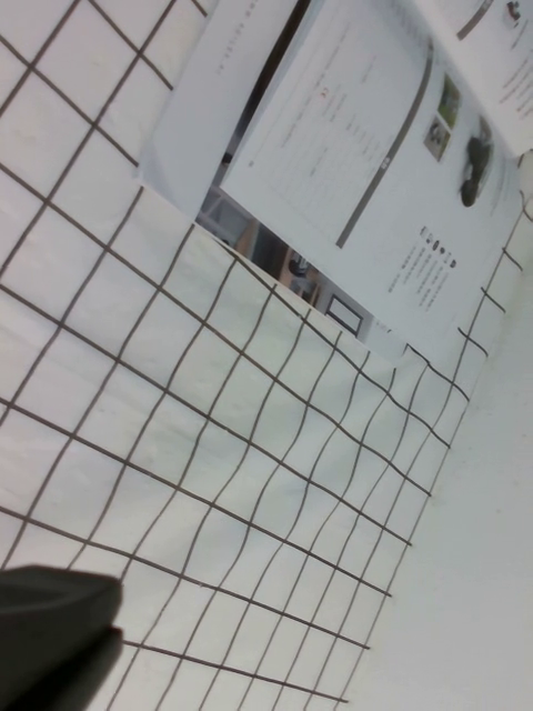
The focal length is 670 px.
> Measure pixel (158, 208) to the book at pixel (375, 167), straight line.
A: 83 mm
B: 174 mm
B: 174 mm
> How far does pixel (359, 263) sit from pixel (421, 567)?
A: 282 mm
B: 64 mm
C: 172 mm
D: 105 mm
A: 282 mm
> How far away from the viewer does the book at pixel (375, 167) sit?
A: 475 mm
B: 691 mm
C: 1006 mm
A: 475 mm
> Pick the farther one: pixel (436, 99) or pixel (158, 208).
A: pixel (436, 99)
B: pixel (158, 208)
A: pixel (436, 99)
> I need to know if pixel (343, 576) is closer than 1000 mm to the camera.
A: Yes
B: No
A: Yes
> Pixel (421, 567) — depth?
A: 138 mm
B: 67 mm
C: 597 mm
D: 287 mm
C: 597 mm
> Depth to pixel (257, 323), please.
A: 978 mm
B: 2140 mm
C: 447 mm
C: 447 mm
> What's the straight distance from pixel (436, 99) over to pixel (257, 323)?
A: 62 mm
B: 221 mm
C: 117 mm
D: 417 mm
B: 221 mm
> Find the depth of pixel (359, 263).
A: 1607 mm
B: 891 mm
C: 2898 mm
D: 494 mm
D: 494 mm
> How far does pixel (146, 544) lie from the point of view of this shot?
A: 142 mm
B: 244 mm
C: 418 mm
C: 418 mm
